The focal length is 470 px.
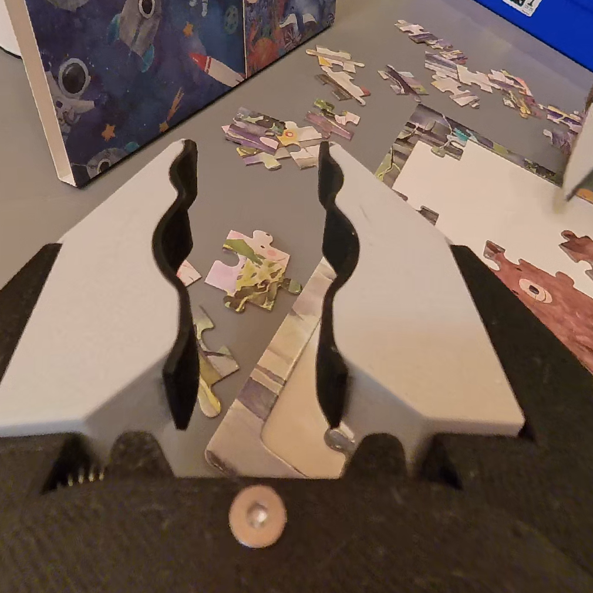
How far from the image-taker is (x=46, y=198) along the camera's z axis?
20.3 centimetres

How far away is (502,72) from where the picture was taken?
1.428 ft

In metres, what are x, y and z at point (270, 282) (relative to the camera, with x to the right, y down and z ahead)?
(-0.012, -0.009, 0.219)

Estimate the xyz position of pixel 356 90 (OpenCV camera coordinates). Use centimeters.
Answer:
(4.6, -15.9, 33.7)

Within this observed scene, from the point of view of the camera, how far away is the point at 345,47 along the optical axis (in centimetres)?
37.1

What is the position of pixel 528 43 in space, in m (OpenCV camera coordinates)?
(0.262, -0.290, 0.503)

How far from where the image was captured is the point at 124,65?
0.199 m

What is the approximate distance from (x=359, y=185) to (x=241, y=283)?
0.368 ft

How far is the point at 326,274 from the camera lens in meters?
0.232

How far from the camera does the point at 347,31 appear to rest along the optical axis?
1.280ft

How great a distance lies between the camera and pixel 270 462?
0.179 metres

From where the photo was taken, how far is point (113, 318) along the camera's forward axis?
0.257 ft

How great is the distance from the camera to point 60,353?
7.3cm
